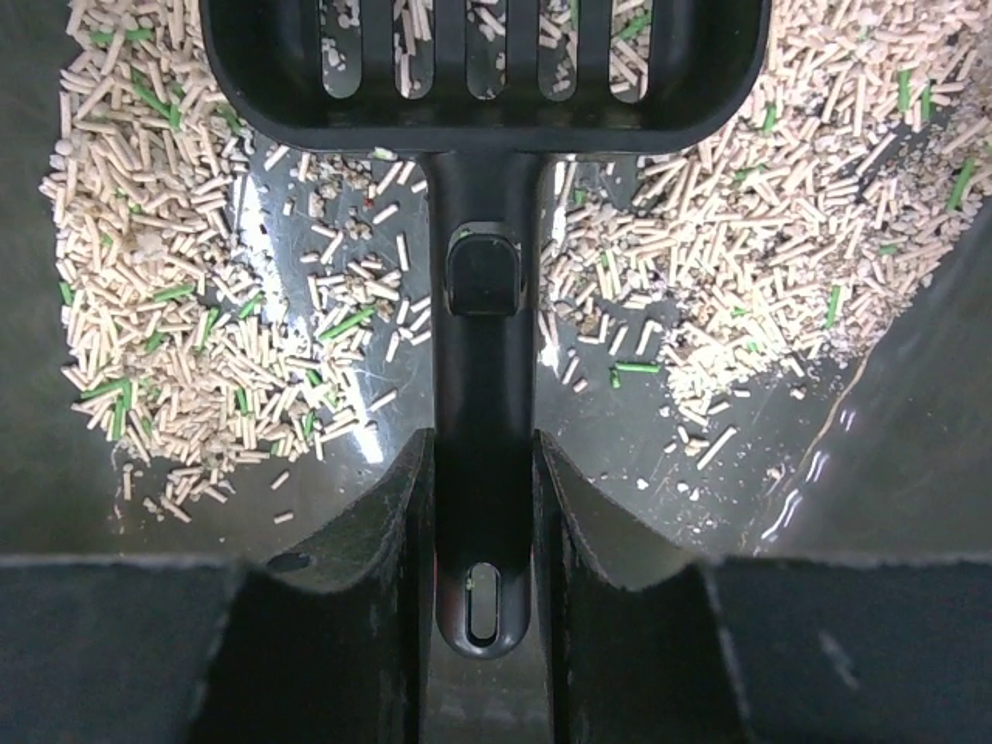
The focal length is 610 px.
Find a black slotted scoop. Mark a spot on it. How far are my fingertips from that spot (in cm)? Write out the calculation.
Where the fingertips would meet: at (483, 447), depth ≈ 14.9 cm
Black slotted scoop: at (484, 154), depth ≈ 10.1 cm
Ahead = object depth - fingertip depth = 10.1 - 14.9 = -4.8 cm
Right of the fingertips ≈ 0.1 cm
Down from the fingertips ≈ -5.5 cm
Total distance = √(ahead² + right² + down²) = √((-4.8)² + 0.1² + (-5.5)²) = 7.3 cm
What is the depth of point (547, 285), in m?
0.166
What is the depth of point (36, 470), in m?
0.166
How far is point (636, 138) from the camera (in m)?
0.100
